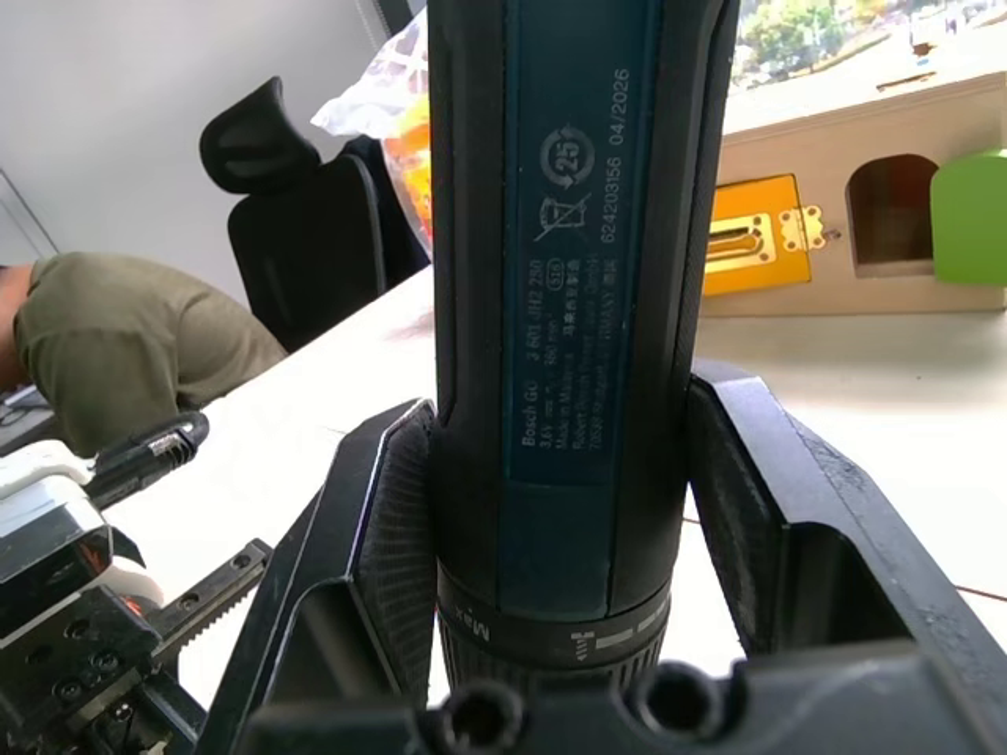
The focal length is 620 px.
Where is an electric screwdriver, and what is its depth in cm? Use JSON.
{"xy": [578, 109], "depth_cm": 6.4}
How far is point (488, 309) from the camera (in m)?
0.071
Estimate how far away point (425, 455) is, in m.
0.088
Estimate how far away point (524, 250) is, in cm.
6.8
